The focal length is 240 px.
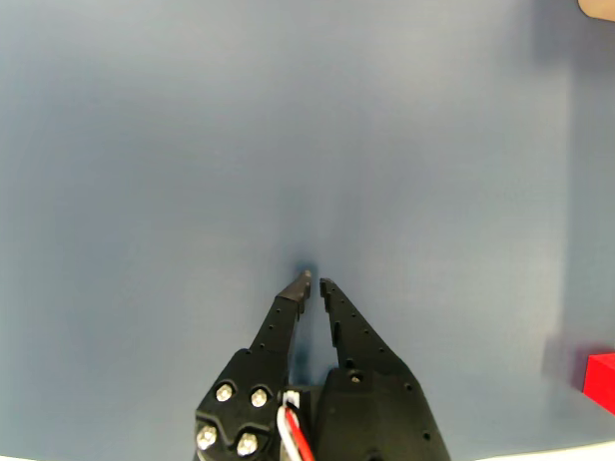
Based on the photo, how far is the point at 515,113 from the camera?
0.513 feet

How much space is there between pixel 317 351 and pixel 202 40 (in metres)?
0.209

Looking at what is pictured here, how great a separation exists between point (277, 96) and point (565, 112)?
187 mm

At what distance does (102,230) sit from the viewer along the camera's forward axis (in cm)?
15.0

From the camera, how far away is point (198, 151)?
0.150 m

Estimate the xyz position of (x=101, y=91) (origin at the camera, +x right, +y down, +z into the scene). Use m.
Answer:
(-0.129, -0.087, 0.148)

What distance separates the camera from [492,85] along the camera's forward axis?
0.156m

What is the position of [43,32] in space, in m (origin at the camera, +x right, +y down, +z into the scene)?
(-0.170, -0.128, 0.147)

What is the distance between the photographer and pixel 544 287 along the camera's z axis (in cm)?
15.9

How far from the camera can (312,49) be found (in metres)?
0.152

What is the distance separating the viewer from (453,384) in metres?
0.159

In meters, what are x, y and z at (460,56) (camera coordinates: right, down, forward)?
(0.097, -0.111, 0.155)

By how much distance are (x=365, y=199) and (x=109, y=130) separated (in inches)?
6.52

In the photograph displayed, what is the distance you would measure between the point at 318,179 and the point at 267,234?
4.8cm

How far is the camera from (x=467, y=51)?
15.5 centimetres

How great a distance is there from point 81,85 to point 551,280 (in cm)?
32.3

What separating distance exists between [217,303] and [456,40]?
0.225 m

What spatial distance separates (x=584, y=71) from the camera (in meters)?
0.158
